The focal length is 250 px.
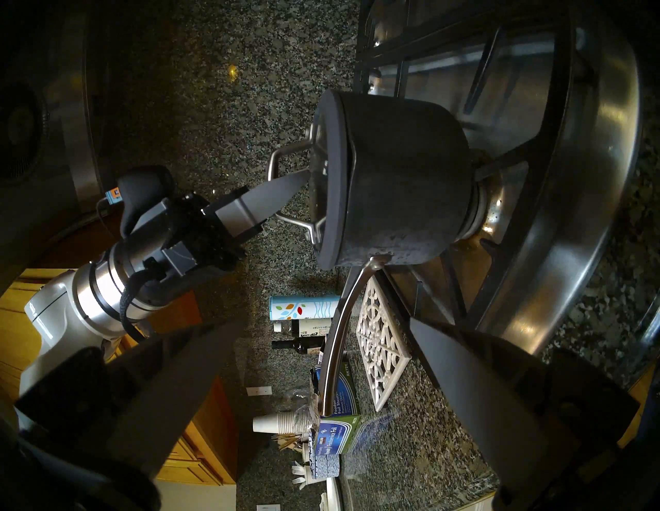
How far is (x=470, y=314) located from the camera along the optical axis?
0.572 feet

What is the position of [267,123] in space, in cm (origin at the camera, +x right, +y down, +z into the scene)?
(-13.3, -29.6, 54.9)

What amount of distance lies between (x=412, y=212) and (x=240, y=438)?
1.509 meters

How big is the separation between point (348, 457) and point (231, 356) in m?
0.540

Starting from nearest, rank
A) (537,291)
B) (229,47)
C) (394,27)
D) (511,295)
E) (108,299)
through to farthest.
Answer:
(537,291), (511,295), (108,299), (394,27), (229,47)

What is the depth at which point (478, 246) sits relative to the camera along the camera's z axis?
0.620ft

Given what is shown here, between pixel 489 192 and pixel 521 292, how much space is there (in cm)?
7.7

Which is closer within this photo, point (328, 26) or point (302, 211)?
point (328, 26)

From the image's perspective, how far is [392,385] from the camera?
13.77 inches

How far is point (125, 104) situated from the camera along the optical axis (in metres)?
0.468

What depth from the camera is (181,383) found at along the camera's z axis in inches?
2.85

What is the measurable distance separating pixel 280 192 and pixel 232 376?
3.405ft

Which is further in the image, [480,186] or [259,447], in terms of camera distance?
[259,447]

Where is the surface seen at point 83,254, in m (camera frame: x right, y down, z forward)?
(-0.463, 0.003, 0.404)

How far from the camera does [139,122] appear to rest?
0.497 m

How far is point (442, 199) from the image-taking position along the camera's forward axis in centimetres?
15.3

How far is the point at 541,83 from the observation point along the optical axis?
116mm
